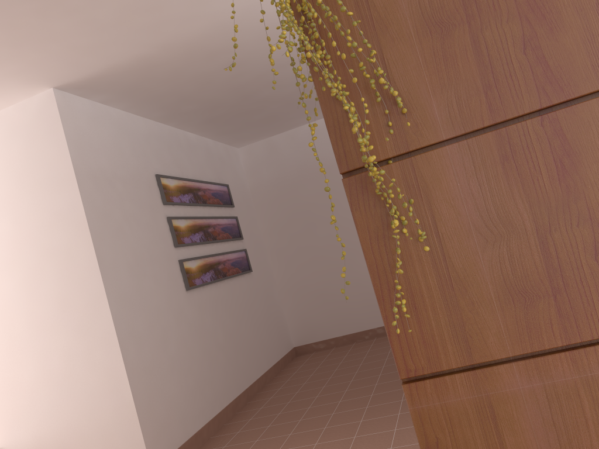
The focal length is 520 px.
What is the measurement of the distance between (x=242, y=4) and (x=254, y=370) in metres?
3.19

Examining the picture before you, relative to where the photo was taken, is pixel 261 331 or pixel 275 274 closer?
pixel 261 331

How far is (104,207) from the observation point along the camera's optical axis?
132 inches

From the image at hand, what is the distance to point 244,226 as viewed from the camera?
5.56 meters

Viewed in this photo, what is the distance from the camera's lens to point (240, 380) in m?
4.46

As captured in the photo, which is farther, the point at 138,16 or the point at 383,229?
the point at 138,16

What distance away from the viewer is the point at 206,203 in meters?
4.82

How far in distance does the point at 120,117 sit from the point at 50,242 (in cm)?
112

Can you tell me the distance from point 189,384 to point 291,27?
3.24m

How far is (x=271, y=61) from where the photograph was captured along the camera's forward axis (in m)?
1.00

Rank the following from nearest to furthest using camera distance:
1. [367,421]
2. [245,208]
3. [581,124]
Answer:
[581,124], [367,421], [245,208]

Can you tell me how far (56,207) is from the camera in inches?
127

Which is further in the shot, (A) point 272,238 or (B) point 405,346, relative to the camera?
(A) point 272,238

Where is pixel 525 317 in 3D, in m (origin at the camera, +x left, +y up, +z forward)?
(-0.39, -0.16, 0.90)

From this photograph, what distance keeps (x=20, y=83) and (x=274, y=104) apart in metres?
2.29

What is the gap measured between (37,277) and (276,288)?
3.05 metres

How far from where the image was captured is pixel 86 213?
3173mm

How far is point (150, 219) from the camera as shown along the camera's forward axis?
3.84 m

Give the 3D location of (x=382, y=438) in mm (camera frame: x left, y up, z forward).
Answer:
(-454, -1167, 2823)

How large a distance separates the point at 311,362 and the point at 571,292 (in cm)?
464

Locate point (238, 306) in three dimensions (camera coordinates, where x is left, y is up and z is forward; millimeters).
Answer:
(567, -765, 4861)

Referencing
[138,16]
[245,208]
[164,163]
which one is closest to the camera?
[138,16]

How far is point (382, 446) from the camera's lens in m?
2.73
